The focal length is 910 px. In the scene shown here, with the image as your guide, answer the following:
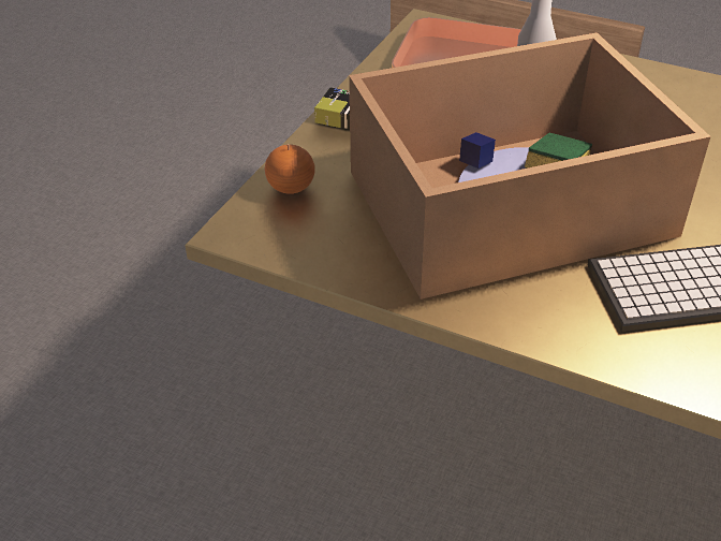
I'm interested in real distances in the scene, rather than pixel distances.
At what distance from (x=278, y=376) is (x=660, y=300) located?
3.476 feet

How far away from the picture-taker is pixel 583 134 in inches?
58.26

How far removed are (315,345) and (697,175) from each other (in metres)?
1.094

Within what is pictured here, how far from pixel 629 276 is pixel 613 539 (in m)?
0.733

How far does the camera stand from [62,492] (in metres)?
1.828

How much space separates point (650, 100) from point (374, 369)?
98.5 centimetres

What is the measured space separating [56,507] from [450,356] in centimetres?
88.9

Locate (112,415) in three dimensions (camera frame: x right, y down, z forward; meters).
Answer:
(-0.531, 0.311, 1.970)

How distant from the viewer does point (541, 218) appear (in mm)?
1183

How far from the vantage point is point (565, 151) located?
4.370 ft

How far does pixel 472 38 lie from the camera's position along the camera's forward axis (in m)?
1.716

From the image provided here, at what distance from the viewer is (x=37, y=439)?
1.925m

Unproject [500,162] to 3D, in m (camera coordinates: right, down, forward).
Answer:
(0.217, -0.167, 1.413)

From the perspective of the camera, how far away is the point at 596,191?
1183mm

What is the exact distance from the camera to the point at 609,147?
4.620ft

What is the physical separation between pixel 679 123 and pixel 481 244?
1.055ft

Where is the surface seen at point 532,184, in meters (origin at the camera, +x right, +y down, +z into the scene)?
(0.215, -0.108, 1.138)

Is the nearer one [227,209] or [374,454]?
[227,209]

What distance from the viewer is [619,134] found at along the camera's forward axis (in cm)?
137.3

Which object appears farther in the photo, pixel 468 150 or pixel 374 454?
pixel 374 454
